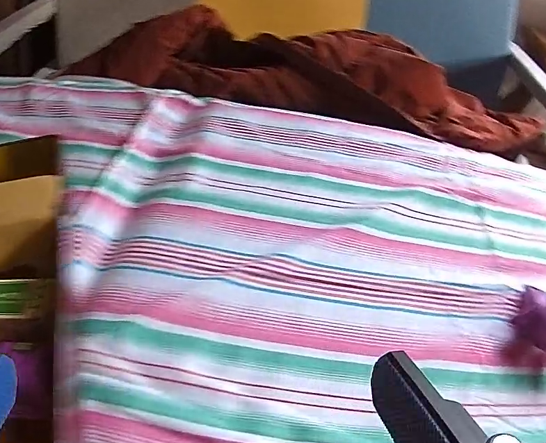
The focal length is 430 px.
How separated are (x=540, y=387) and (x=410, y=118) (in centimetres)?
36.3

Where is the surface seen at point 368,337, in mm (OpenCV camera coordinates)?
(65, 76, 273)

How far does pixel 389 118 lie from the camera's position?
514 millimetres

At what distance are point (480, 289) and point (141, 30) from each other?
1.834ft

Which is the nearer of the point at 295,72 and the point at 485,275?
the point at 485,275

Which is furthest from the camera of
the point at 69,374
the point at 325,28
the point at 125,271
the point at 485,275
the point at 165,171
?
the point at 325,28

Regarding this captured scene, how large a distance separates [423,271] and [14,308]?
0.290 meters

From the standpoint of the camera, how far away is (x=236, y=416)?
221 millimetres

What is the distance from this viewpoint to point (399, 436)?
95mm

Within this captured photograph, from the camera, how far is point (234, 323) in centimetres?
26.6

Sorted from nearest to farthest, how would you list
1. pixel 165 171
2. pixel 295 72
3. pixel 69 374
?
pixel 69 374
pixel 165 171
pixel 295 72

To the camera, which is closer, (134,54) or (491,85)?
(134,54)

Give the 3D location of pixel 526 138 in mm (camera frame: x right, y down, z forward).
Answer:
(403, -127, 577)

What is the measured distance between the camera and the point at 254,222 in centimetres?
33.6

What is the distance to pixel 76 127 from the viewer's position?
40.8 centimetres

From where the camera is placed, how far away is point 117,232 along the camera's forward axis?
0.319 m

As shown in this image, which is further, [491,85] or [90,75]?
[491,85]

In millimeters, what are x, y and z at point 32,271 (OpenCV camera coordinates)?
(-161, 34, 255)

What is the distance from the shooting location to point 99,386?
218 mm

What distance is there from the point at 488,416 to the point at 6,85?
640 mm

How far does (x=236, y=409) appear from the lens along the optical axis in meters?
0.224

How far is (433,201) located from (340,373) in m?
0.206

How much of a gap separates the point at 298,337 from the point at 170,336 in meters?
0.081
